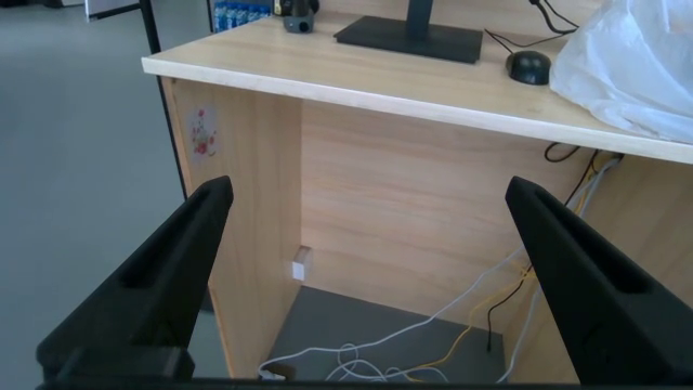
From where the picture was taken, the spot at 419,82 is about 415 mm away.
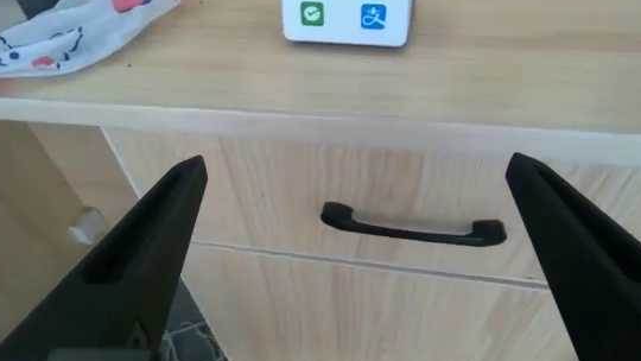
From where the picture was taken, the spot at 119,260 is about 85 mm away.
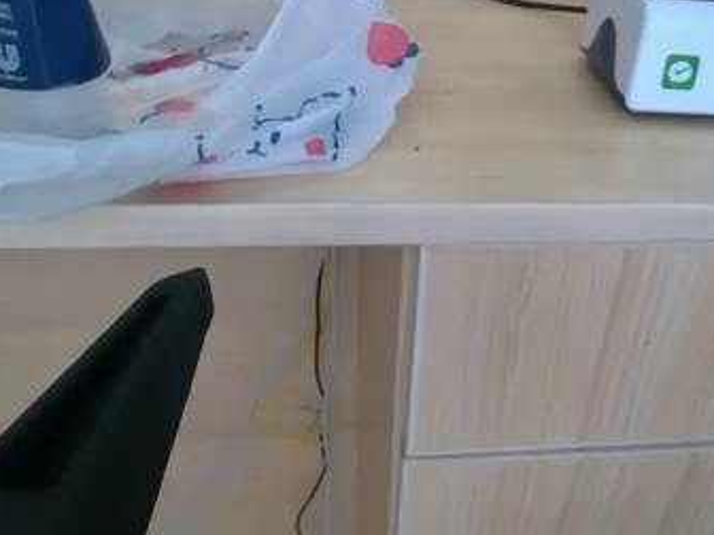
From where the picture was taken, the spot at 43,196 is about 229 mm away.
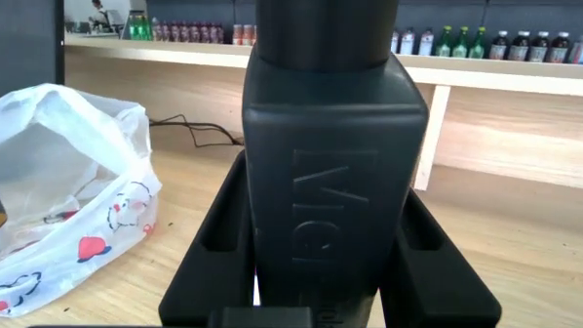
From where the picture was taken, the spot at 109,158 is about 393 mm away.
